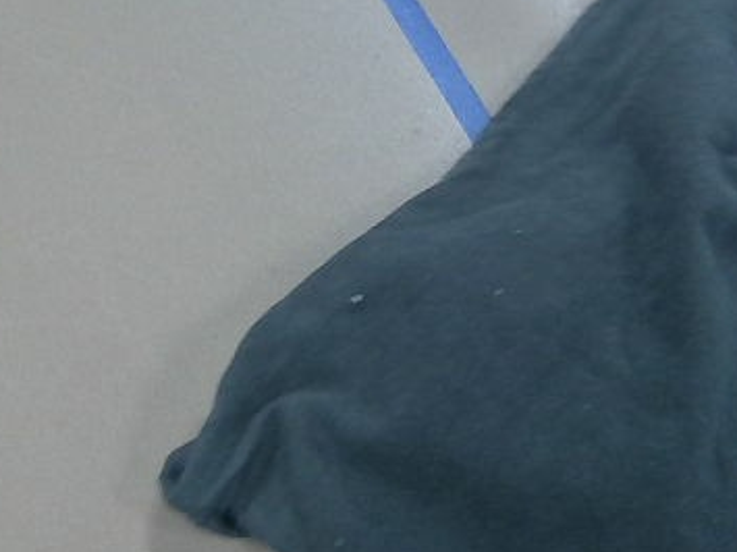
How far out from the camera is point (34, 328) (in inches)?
10.78

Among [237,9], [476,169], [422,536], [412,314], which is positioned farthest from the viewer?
[237,9]

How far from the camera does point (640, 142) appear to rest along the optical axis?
0.297m

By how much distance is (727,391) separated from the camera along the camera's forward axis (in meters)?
0.269

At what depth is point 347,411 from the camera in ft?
0.833

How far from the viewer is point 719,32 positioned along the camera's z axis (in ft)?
1.065

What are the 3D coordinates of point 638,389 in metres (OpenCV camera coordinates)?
(0.075, 0.031, 0.263)

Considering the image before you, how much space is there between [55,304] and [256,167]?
0.070m

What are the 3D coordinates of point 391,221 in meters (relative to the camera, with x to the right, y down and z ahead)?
(0.007, -0.016, 0.288)

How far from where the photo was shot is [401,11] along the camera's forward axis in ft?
1.065

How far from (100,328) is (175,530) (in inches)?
2.38

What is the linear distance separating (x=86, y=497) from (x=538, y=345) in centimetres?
12.7

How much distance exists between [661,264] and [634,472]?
64mm

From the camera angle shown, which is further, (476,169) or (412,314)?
(476,169)

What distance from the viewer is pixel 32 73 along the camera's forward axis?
0.307 meters

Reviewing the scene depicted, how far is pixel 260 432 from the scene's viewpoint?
0.827 feet

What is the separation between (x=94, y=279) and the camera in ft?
0.921

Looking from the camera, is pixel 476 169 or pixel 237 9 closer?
pixel 476 169

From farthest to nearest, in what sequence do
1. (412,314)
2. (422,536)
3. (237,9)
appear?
1. (237,9)
2. (412,314)
3. (422,536)

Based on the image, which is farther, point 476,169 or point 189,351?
point 476,169

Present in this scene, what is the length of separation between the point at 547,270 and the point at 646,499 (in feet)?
0.231

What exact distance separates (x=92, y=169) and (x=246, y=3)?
75mm

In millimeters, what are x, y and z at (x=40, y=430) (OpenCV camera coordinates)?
(-86, 41, 262)
